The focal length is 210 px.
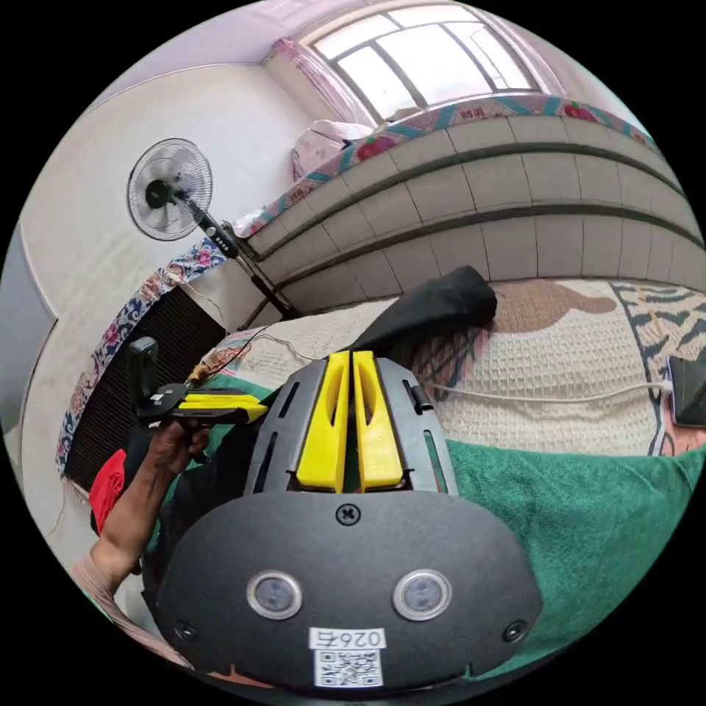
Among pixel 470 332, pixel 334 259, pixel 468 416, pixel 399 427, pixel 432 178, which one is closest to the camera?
pixel 399 427

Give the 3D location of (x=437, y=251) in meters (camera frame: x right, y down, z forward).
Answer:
(0.366, -0.462, 0.802)

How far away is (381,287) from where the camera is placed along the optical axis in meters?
1.100

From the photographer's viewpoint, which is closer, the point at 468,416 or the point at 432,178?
the point at 468,416

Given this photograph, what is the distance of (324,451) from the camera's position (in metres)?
0.067

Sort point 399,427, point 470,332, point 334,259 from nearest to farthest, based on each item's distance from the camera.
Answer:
point 399,427, point 470,332, point 334,259

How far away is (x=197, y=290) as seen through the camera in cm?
95.9

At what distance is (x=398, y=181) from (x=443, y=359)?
758mm

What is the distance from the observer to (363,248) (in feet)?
3.102

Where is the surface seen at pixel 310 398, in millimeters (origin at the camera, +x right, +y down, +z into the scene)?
(-18, 18, 85)

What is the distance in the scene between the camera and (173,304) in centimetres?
83.6

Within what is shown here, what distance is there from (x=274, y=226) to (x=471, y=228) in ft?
3.287

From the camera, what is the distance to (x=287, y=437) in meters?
0.070

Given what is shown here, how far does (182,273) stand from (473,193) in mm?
1442

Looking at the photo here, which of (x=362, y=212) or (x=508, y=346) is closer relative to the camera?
(x=508, y=346)

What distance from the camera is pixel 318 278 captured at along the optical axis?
1225mm

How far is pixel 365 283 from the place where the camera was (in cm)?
112.6

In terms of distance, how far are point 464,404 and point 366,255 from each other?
37.19 inches

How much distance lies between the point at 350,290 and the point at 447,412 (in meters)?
1.098

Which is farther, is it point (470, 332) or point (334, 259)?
point (334, 259)

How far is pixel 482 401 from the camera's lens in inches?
8.16

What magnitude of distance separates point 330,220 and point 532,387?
1.025m

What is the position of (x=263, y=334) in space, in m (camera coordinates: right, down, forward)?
(-0.307, -0.075, 0.660)
